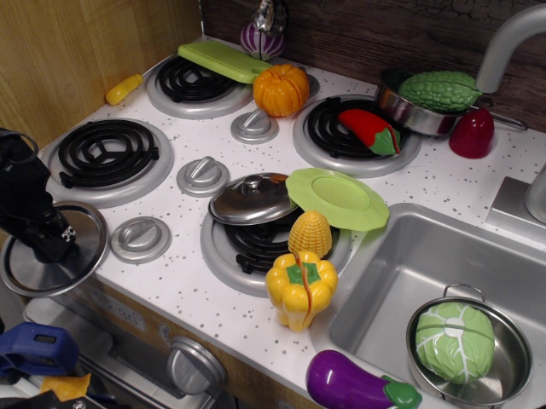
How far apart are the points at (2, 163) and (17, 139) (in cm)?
2.4
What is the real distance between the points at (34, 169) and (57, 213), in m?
0.043
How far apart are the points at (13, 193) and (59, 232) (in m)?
0.044
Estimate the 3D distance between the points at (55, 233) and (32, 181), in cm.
4.4
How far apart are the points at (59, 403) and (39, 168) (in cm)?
24.1
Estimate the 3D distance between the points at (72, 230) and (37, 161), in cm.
6.0
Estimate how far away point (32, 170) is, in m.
0.405
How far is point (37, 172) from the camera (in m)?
0.409
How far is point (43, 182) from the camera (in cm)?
41.5
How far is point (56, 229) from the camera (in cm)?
40.8
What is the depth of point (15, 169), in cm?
39.1
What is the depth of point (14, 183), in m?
0.393
